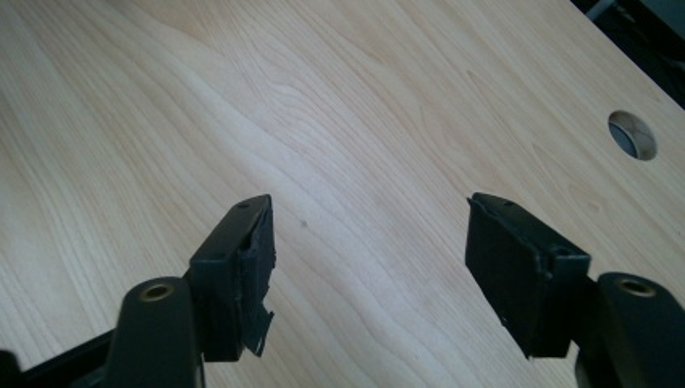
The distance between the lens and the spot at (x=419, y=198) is 22 cm.
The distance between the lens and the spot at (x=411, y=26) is 28 cm.
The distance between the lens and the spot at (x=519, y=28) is 32 cm.
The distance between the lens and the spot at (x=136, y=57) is 21 cm.
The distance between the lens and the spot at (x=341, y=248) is 20 cm.
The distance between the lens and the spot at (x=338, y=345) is 18 cm.
